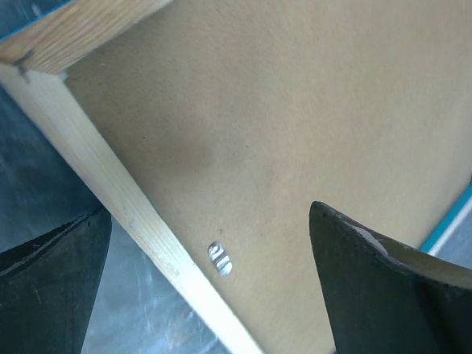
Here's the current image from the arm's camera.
The board near (207, 216) sits 1.4 inches from the gripper's fingertips.
